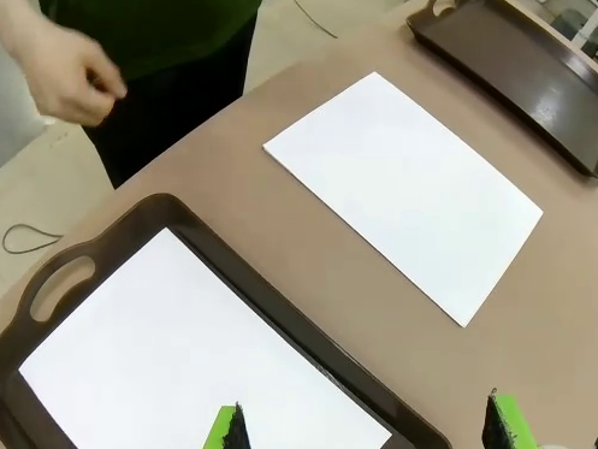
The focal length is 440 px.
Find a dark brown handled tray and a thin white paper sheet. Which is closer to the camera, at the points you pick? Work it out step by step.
Dark brown handled tray: pixel (545, 82), depth ≈ 64.6 cm
Thin white paper sheet: pixel (412, 188), depth ≈ 49.8 cm
Comparison: 49.8 < 64.6
Answer: thin white paper sheet
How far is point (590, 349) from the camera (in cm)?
47.9
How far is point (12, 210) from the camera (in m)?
1.26
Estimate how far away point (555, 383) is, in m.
0.45
